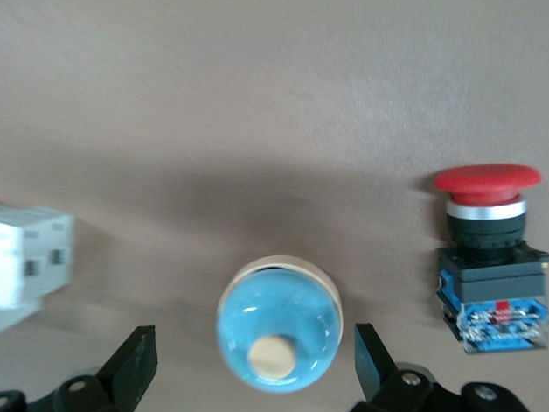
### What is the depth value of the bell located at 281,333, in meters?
0.142

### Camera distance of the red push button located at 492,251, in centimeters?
13.8

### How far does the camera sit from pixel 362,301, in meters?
0.176

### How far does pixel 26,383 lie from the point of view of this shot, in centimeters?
21.3

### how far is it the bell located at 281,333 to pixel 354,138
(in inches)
3.8

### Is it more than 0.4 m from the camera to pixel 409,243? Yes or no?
no

